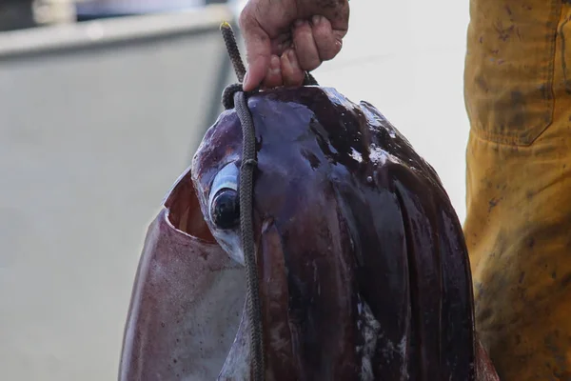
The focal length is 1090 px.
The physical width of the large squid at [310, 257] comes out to 0.32m.
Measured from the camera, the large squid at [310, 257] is 1.03m away.
